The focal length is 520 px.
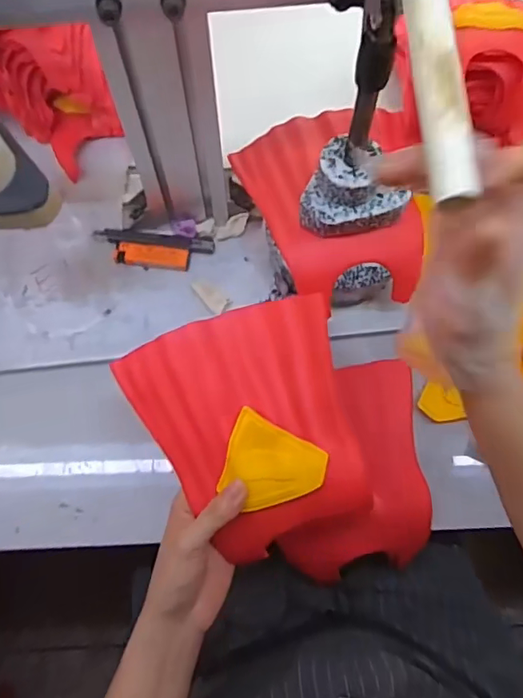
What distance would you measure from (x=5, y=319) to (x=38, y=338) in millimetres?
47

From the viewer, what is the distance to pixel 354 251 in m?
0.47

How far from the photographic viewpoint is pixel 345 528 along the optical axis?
1.551 ft

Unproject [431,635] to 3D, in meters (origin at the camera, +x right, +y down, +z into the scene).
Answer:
(0.161, 0.270, 0.488)

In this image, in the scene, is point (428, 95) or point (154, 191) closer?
point (428, 95)

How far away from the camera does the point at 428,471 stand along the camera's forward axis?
1.662 ft

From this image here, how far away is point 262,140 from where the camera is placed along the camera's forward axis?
0.54 meters

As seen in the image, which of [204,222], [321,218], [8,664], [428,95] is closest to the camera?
[428,95]

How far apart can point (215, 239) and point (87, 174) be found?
19.2 centimetres

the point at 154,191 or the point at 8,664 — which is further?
the point at 8,664

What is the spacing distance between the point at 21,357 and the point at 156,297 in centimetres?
15.1

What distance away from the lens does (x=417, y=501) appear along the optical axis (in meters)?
0.48

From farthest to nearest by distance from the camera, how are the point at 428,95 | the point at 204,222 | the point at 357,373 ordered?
the point at 204,222 > the point at 357,373 > the point at 428,95

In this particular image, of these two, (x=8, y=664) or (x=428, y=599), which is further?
(x=8, y=664)

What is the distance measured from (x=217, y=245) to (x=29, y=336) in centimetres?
22.1

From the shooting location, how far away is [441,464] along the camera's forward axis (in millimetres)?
505

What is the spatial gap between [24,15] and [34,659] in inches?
49.19

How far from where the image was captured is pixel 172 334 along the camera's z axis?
1.314 feet

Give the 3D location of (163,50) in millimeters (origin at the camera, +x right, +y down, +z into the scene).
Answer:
(-70, -213, 368)

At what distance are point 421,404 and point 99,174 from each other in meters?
0.46

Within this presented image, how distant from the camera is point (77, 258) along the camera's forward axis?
571 mm

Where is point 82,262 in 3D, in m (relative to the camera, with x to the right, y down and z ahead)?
(-0.197, -0.096, 0.569)

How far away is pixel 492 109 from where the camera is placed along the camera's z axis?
542mm
